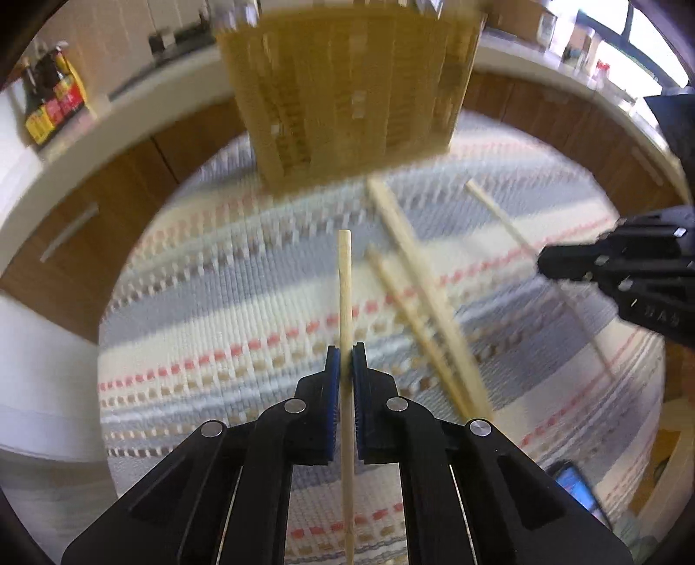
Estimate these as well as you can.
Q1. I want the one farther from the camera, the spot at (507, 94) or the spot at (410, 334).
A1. the spot at (507, 94)

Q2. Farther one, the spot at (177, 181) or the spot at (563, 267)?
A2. the spot at (177, 181)

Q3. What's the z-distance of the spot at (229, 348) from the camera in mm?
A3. 159 millimeters

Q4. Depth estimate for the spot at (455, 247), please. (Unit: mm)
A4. 186 millimeters

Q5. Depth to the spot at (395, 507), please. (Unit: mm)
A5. 117 millimeters

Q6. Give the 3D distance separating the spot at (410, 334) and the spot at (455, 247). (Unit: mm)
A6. 77 millimeters

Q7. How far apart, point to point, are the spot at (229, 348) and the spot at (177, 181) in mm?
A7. 243 millimeters

